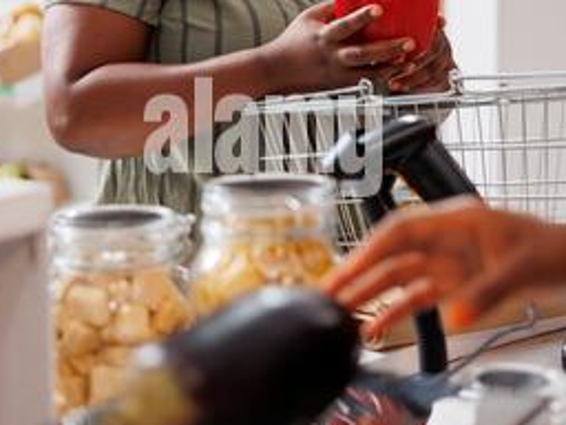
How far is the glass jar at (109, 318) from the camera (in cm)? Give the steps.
Edges: (85, 204), (85, 407)
Real span: about 13.5 cm
Apparent span = 407 - 204 = 203 px
Focal length: about 1160 px
Depth = focal length * real span / apparent span = 1160 * 13.5 / 203 = 77.1 cm
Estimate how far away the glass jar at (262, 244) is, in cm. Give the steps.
Edges: (195, 254), (337, 253)
Real span: about 9.3 cm
Apparent span = sqrt((337 - 195)^2 + (254 - 253)^2) = 142 px
Depth = focal length * real span / apparent span = 1160 * 9.3 / 142 = 76.0 cm
